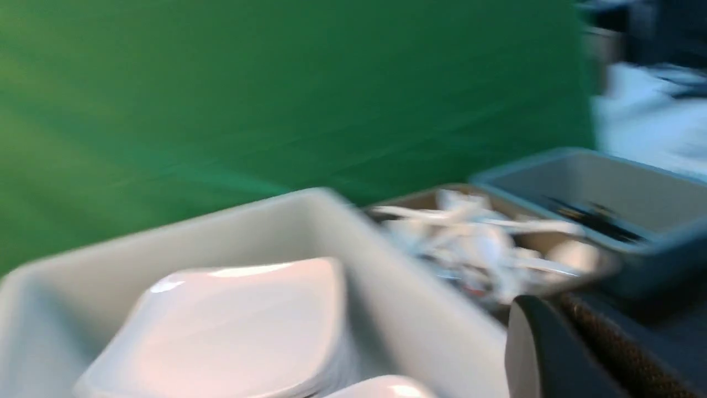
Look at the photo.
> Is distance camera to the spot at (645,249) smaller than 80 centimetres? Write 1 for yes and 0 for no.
1
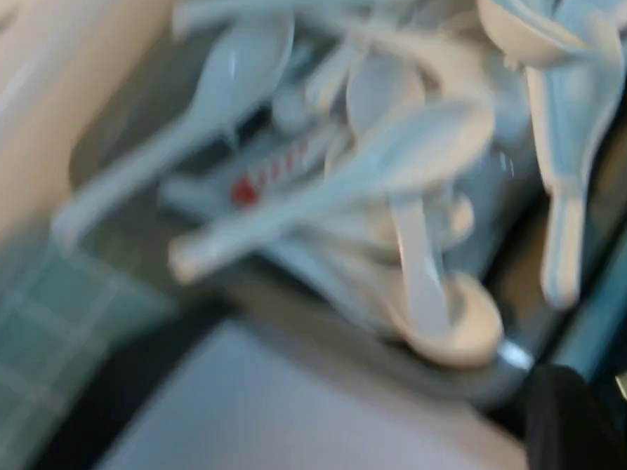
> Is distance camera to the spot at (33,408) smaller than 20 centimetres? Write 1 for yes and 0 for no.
0
